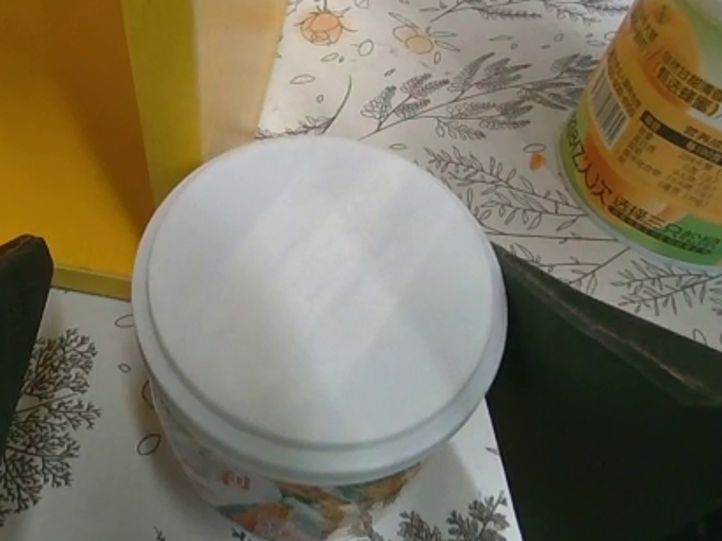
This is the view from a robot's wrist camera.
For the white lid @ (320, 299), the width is 62 millimeters.
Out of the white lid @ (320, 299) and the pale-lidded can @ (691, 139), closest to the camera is the white lid.
